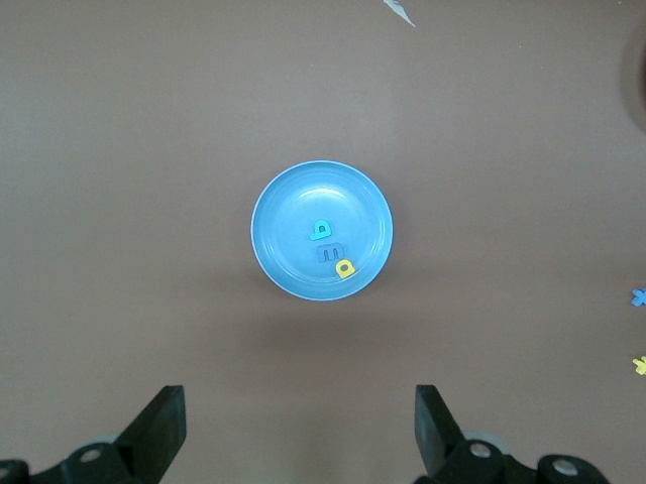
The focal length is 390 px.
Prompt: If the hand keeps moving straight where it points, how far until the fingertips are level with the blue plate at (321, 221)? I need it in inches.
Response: approx. 15.8 in

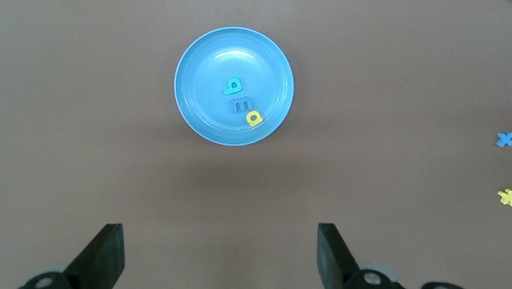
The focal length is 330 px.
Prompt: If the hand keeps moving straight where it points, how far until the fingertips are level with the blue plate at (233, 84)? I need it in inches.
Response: approx. 15.8 in

